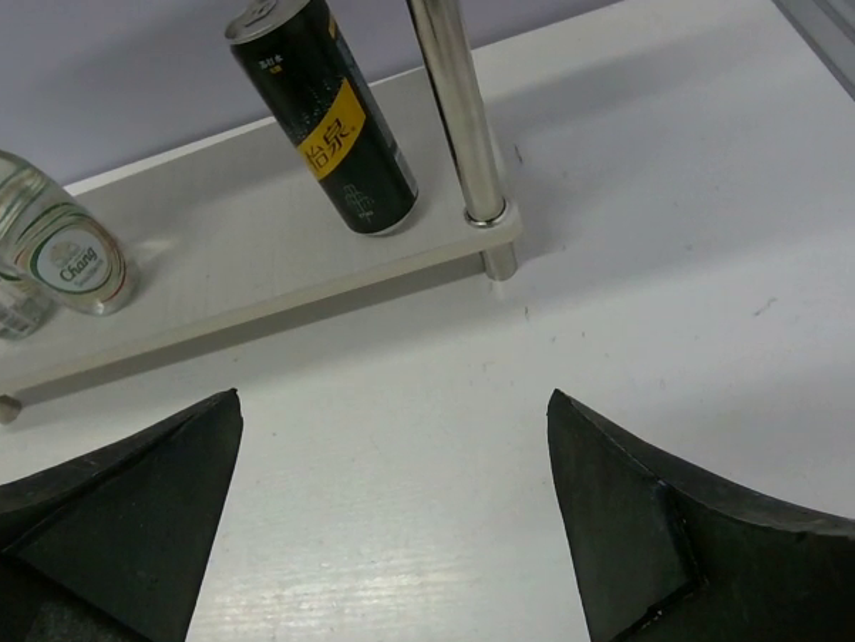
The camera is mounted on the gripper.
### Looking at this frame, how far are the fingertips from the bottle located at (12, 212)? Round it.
Something like 33 centimeters.

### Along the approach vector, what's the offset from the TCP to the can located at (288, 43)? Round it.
About 21 centimeters, forward only.

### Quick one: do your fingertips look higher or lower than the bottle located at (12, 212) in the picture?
The fingertips are lower in the picture.

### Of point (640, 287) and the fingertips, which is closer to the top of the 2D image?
Point (640, 287) is nearer the top of the 2D image than the fingertips.

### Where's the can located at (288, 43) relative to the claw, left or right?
It's left for the can located at (288, 43).

